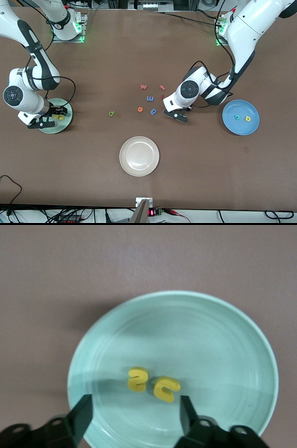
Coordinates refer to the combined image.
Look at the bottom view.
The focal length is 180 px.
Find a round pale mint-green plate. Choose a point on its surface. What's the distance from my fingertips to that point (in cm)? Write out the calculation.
Where the fingertips would meet: at (137, 402), depth ≈ 16.4 cm
Round pale mint-green plate: at (209, 327), depth ≈ 17.4 cm
Forward = object depth - fingertip depth = 17.4 - 16.4 = 1.0 cm
Right of the fingertips ≈ 6.8 cm
Down from the fingertips ≈ -6.9 cm
Total distance = √(forward² + right² + down²) = √(1.0² + 6.8² + (-6.9)²) = 9.7 cm
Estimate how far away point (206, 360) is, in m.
0.184
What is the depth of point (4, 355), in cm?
18.8
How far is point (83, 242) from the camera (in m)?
0.162
